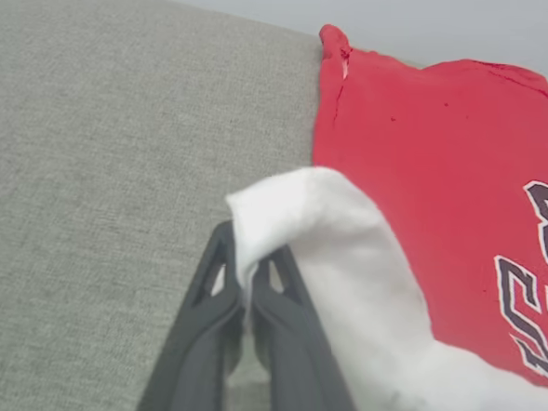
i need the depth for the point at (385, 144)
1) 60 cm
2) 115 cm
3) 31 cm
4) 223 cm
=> 3
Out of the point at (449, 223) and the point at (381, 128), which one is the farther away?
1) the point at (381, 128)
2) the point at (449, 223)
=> 1
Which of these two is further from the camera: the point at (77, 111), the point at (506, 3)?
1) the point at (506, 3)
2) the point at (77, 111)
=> 1
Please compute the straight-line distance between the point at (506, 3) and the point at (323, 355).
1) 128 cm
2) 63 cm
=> 2
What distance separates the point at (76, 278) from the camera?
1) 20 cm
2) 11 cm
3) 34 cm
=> 1
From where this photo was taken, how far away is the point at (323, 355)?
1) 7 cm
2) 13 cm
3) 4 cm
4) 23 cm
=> 1
